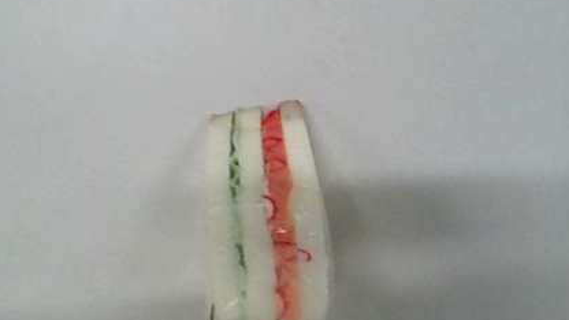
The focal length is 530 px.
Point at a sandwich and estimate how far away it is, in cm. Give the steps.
Location: (266, 257)
Endpoints: (209, 284), (331, 281)
Size in the image = sqrt((331 - 209)**2 + (284 - 281)**2) = 122 px
Physical size ~ 4.9 cm
Distance = focal length * physical size / size in the image = 530 * 4.9 / 122 = 21.3 cm
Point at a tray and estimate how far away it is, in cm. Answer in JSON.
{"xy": [29, 122], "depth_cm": 27.2}
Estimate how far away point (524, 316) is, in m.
0.289
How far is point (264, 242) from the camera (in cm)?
21.1
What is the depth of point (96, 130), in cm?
27.2
